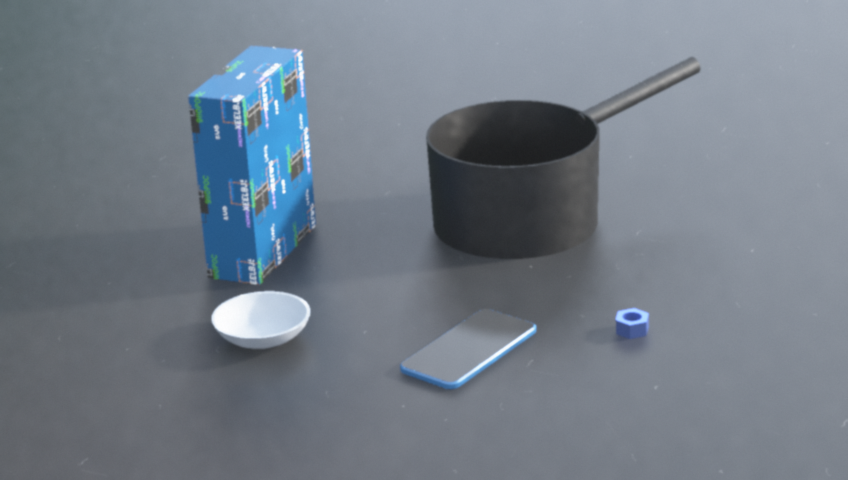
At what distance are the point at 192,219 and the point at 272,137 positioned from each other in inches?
8.97

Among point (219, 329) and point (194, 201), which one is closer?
point (219, 329)

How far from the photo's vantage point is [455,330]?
2025 millimetres

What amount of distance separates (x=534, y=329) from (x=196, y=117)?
0.433 m

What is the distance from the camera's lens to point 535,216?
7.101 ft

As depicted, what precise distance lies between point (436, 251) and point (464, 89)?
50.3 centimetres

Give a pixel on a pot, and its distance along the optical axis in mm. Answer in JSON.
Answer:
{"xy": [527, 193], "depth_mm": 2150}

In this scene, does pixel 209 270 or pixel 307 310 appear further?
pixel 209 270

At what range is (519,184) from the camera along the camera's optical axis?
2.144 metres

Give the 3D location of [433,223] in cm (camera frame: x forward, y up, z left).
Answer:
(226.4, 1.9, -1.1)

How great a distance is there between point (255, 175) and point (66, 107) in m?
0.650

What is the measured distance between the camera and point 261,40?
2.883 metres

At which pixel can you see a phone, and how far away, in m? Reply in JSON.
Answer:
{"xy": [467, 348], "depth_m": 1.989}

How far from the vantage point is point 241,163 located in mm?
2097

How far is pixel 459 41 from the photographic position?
111.74 inches

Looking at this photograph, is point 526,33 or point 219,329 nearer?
point 219,329

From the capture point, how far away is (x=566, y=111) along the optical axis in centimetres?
228.8

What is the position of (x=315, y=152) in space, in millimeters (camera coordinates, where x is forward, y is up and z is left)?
(2491, 113, 140)

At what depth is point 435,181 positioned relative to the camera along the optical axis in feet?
7.249
